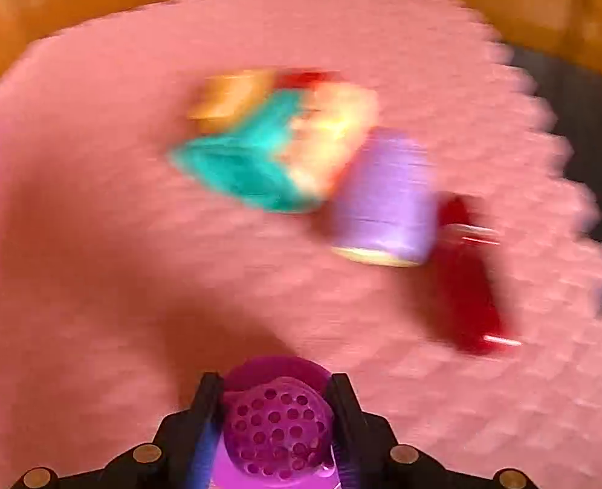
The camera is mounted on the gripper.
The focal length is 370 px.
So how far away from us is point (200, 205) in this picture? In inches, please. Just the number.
7.5
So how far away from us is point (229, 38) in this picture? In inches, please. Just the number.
11.6
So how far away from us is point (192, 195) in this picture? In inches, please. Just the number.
7.7
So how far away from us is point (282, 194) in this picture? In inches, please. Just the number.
6.4
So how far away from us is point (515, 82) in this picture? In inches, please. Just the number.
10.0
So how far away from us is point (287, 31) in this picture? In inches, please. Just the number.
11.6
